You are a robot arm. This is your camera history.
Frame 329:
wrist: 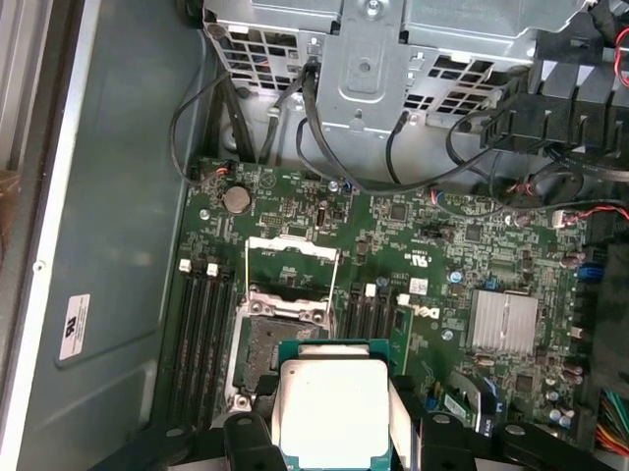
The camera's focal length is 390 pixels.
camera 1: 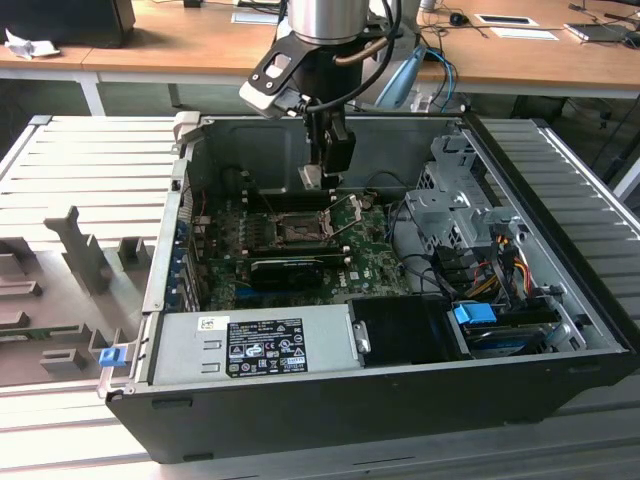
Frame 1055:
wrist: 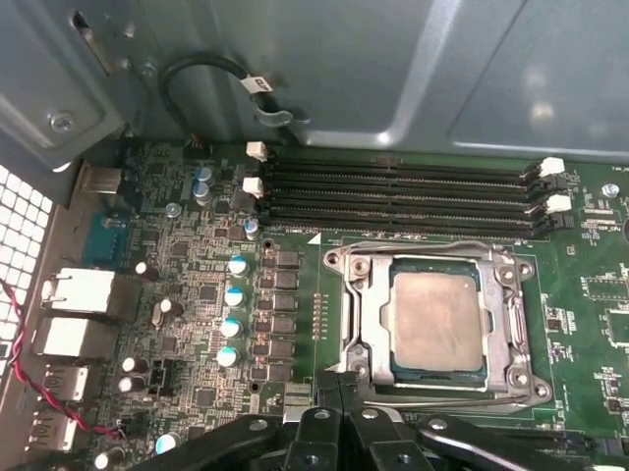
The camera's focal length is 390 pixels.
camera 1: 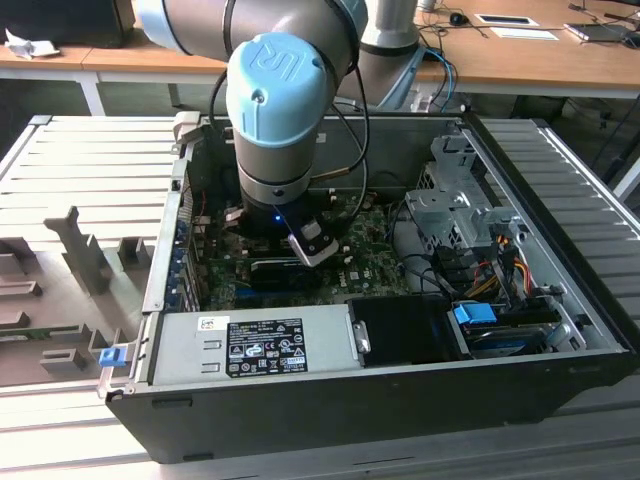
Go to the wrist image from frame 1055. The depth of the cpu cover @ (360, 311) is 7.0 in.
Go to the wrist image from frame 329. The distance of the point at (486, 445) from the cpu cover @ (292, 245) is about 8.1 in.
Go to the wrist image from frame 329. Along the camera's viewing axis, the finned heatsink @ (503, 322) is 11.0 in out.
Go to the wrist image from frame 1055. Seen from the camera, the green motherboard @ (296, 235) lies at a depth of 7.6 in.
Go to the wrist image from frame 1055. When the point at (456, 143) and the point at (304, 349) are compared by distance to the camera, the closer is the point at (304, 349).
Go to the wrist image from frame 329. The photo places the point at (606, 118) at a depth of 8.8 in.
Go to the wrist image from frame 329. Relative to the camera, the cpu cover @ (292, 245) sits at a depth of 11.7 in.
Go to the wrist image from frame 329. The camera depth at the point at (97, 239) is 7.6 in.
